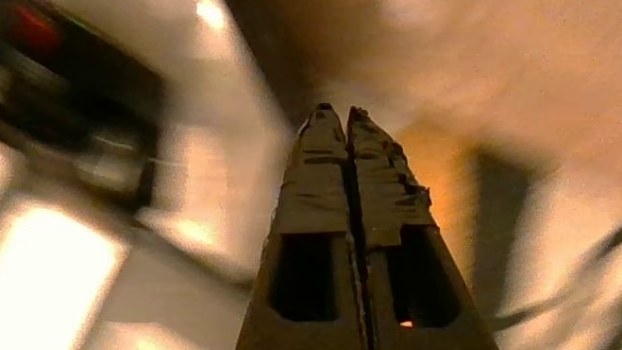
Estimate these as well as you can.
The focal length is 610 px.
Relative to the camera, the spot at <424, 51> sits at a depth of 65.0 centimetres.
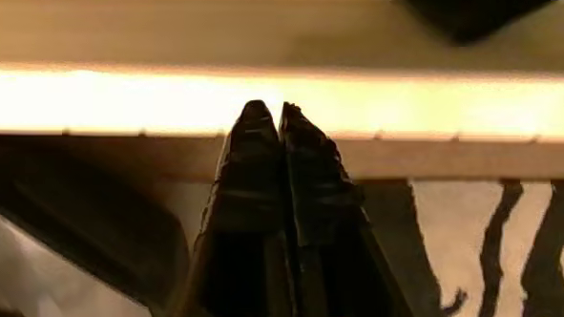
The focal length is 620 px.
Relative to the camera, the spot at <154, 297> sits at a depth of 46.5 centimetres.
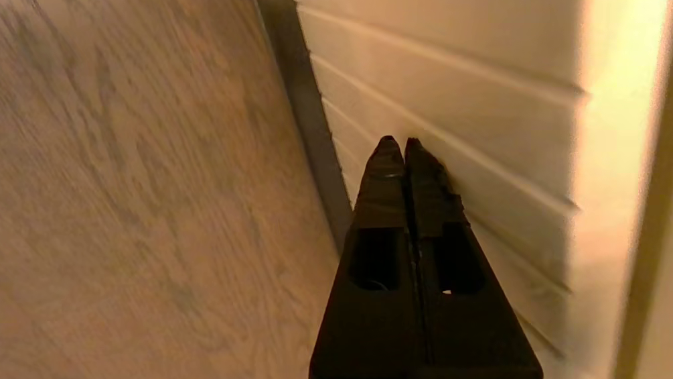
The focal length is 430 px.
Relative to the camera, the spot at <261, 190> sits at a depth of 52.3 centimetres.
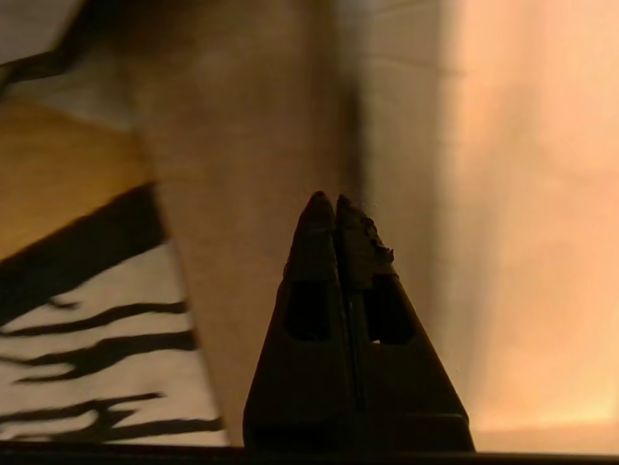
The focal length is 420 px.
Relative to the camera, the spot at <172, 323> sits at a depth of 62.7 centimetres.
